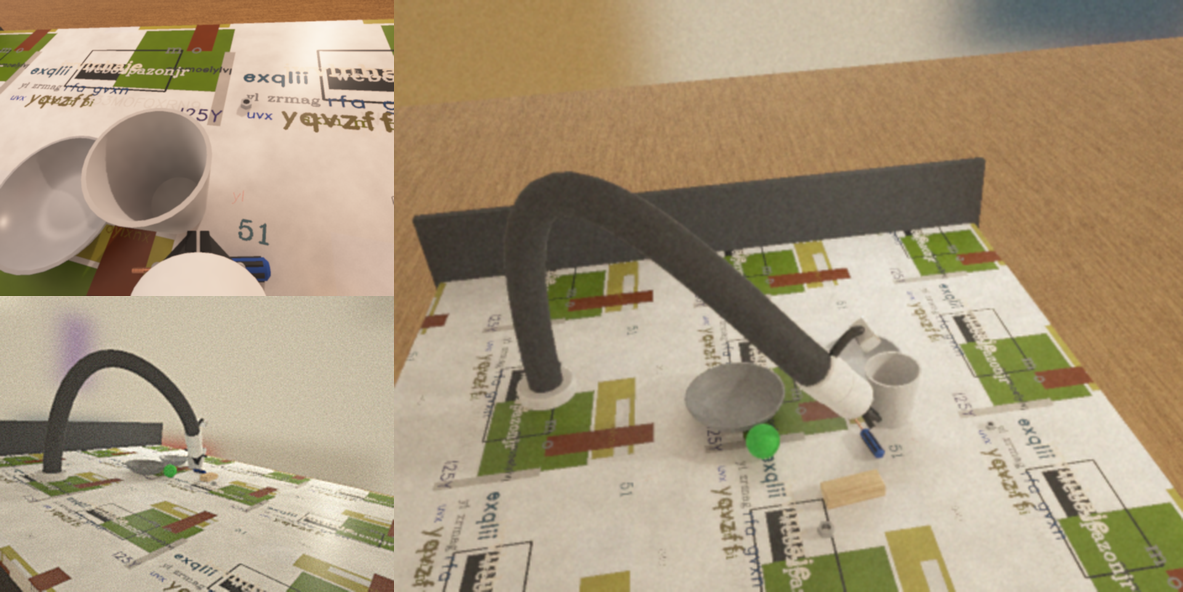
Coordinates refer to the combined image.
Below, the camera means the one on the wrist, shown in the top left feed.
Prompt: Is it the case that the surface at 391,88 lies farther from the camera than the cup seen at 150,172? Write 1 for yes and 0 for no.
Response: 1

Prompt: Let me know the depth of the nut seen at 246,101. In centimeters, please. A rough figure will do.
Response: 25 cm

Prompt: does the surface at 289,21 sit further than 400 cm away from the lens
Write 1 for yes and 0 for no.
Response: 0

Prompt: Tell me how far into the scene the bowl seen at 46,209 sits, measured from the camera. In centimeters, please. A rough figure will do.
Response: 21 cm

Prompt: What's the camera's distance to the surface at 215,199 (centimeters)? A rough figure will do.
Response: 20 cm

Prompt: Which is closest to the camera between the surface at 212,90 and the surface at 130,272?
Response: The surface at 130,272

